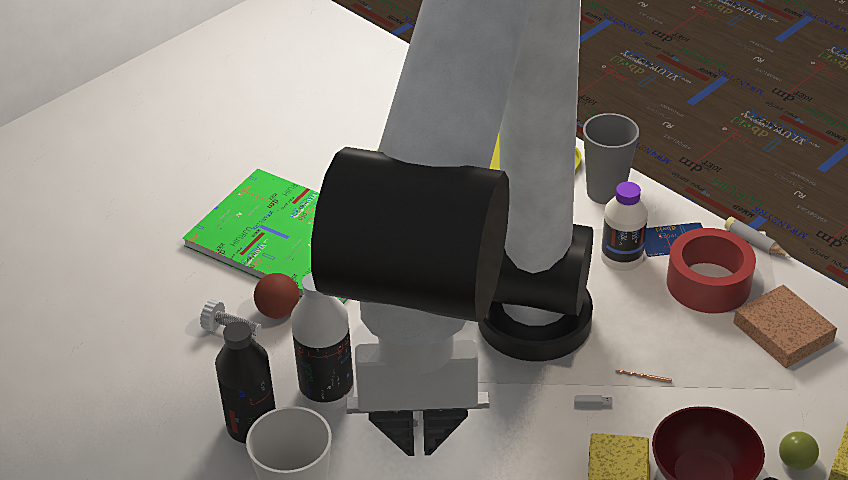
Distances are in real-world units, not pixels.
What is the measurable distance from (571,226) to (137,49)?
885mm

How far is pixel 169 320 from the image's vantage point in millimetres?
1729

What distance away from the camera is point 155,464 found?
1.56m

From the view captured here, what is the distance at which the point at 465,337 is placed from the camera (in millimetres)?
1695

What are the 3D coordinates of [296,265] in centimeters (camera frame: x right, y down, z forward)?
(-16.3, 3.3, 177.6)

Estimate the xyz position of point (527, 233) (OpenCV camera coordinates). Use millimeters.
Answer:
(115, -7, 1544)

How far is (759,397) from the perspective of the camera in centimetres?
161.5

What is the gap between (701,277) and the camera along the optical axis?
5.560ft

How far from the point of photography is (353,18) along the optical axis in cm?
221.9

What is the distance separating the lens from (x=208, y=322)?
1689 mm

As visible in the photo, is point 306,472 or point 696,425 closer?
point 306,472

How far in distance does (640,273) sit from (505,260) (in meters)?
0.25

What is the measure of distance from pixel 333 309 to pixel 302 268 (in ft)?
0.82

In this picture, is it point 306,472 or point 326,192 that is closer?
point 326,192

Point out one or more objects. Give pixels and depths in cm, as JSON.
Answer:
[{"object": "bolt", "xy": [219, 317], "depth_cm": 169.7}, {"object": "plug", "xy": [592, 401], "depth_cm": 160.0}]

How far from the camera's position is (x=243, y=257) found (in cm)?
178.9

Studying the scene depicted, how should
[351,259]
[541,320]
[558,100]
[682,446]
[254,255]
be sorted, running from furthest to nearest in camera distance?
[254,255], [541,320], [682,446], [558,100], [351,259]

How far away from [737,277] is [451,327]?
0.79 metres
